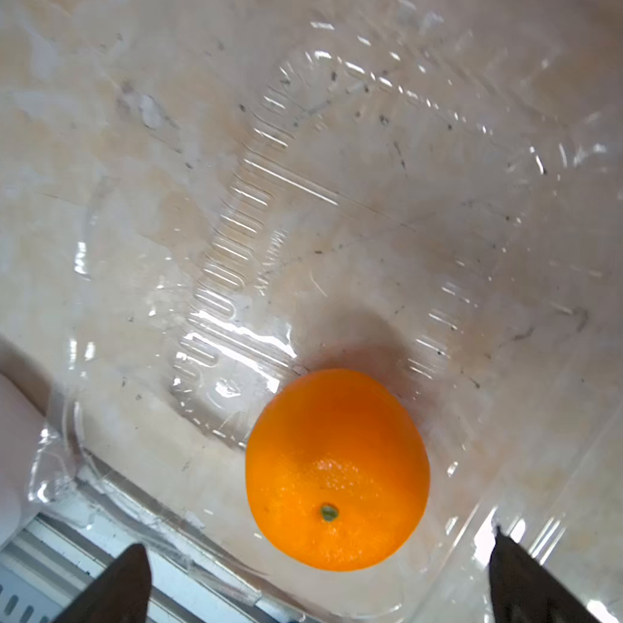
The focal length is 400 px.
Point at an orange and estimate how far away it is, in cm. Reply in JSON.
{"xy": [337, 454], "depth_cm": 14.7}
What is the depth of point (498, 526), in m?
0.20
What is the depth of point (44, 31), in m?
0.17
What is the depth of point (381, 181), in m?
0.17
